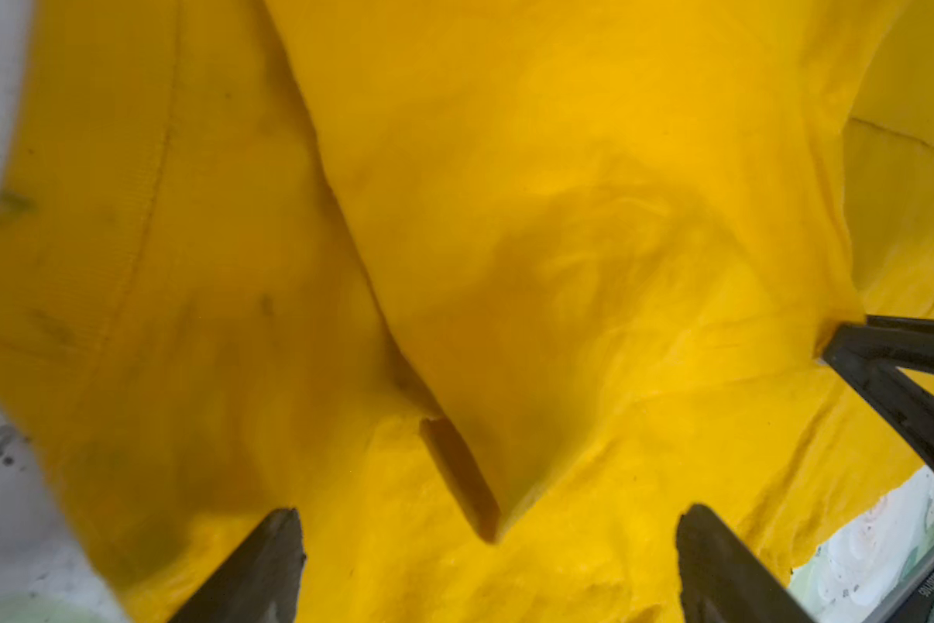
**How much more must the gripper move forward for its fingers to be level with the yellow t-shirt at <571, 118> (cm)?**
6.5 centimetres.

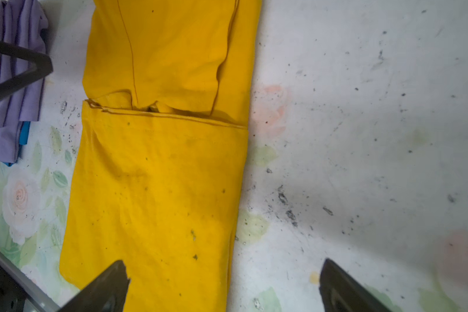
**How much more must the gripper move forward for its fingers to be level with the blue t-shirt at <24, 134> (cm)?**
23.1 centimetres.

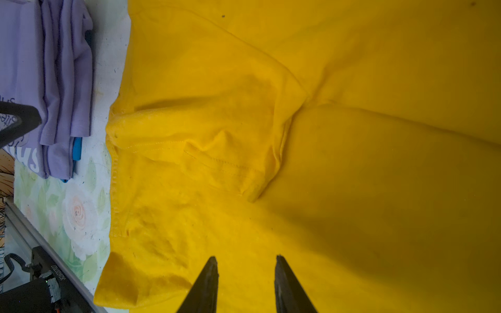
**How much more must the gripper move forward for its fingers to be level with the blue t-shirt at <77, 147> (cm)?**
18.2 centimetres.

